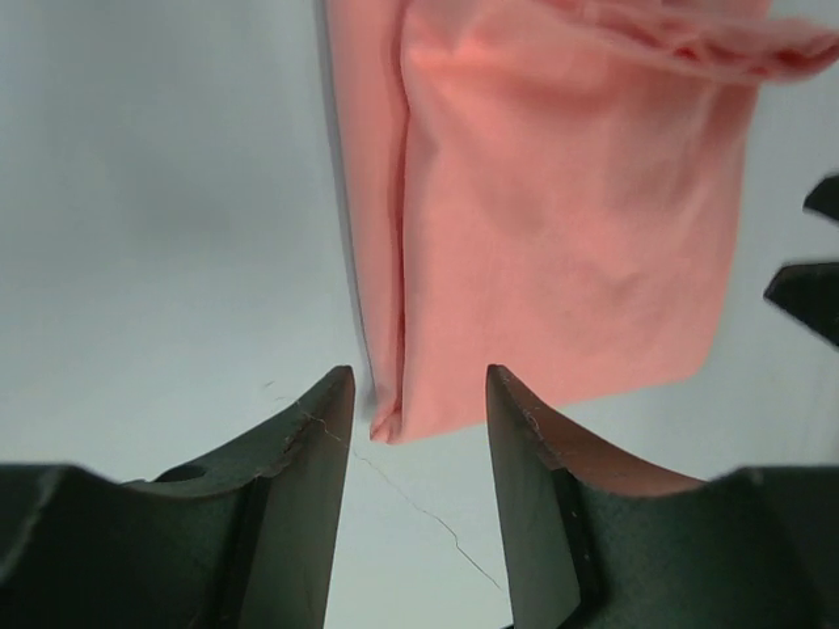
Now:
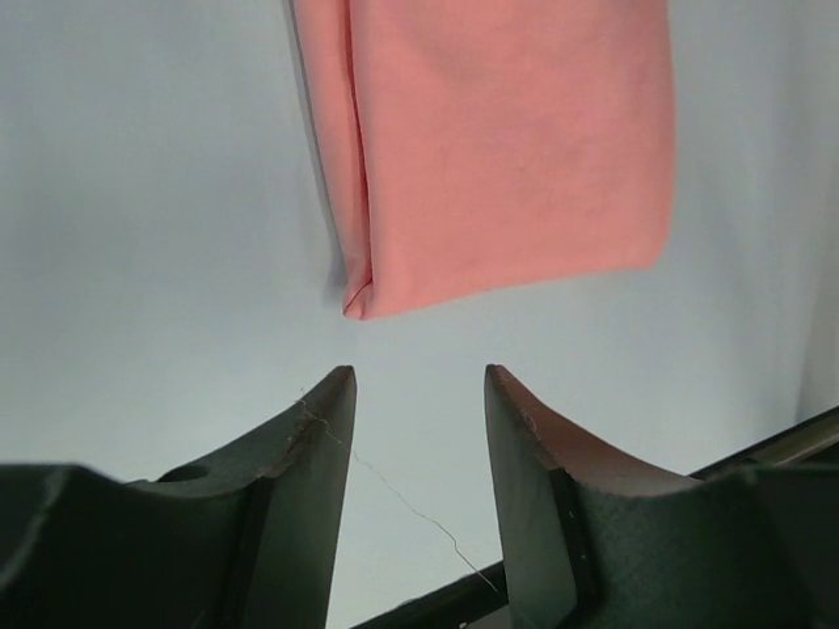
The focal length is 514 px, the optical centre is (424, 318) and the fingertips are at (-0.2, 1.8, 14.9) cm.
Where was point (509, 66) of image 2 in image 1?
[562, 215]
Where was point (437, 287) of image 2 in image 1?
[466, 415]
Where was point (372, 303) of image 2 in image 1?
[400, 429]
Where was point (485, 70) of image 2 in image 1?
[537, 218]
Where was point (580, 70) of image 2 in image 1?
[636, 213]
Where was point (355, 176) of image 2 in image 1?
[394, 314]
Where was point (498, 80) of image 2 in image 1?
[550, 225]
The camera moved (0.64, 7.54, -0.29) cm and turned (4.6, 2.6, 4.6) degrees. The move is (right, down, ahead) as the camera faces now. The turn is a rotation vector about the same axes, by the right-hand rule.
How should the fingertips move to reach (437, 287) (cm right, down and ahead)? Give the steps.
Match in image 1: (466, 415)
Lens distortion: small
Corrected for the turn = (466, 415) rotated by (-4.6, -2.6, -4.6) degrees = (453, 455)
Shift in y = 455 - 287 = 168 px
Pixels from centre = 455 - 318 = 137 px
Depth = (focal length * move down - pixels from centre * move ahead) / shift = (514 * 7.54 - 137 * (-0.29)) / 168 = (3875.56 - (-39.73)) / 168 = 3915.29 / 168 = 23.3 cm
Right of the camera = (x - centre x) * depth / focal length = (437 - 424) * 23.3 / 514 = 0.6 cm
Down from the camera = (y - centre y) * depth / focal length = (287 - 318) * 23.3 / 514 = -1.4 cm
From the fingertips = (right, down, depth) - fingertips = (0.6, -1.4, 23.3) - (-0.2, 1.8, 14.9) = (0.8, -3.2, 8.4) cm
Between the fingers? no
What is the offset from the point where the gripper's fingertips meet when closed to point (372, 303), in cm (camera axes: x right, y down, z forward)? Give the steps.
Match in image 1: (400, 429)
Lens distortion: small
Corrected for the turn = (400, 429) rotated by (-4.6, -2.6, -4.6) degrees = (387, 476)
Shift in y = 476 - 303 = 173 px
Pixels from centre = 476 - 318 = 158 px
Depth = (focal length * move down - pixels from centre * move ahead) / shift = (514 * 7.54 - 158 * (-0.29)) / 173 = (3875.56 - (-45.82)) / 173 = 3921.38 / 173 = 22.7 cm
Right of the camera = (x - centre x) * depth / focal length = (372 - 424) * 22.7 / 514 = -2.3 cm
Down from the camera = (y - centre y) * depth / focal length = (303 - 318) * 22.7 / 514 = -0.7 cm
From the fingertips = (right, down, depth) - fingertips = (-2.3, -0.7, 22.7) - (-0.2, 1.8, 14.9) = (-2.1, -2.5, 7.8) cm
Between the fingers? no
